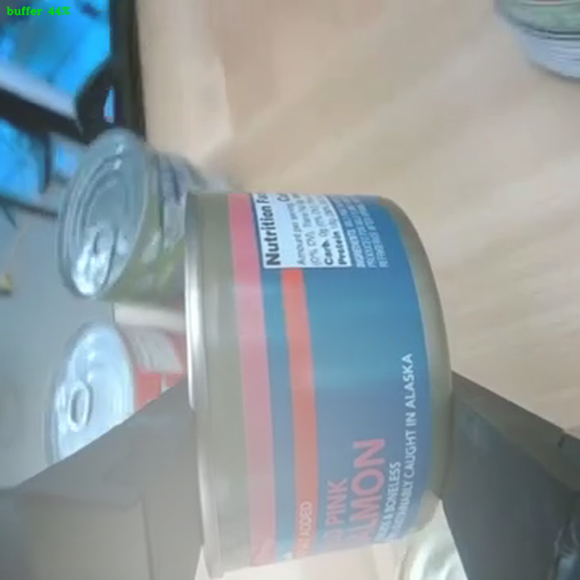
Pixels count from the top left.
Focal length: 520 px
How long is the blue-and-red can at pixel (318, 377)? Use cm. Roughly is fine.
7 centimeters.
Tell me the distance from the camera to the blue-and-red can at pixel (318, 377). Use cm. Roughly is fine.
Roughly 9 centimeters.
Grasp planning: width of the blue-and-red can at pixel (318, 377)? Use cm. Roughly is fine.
It measures about 4 centimeters.
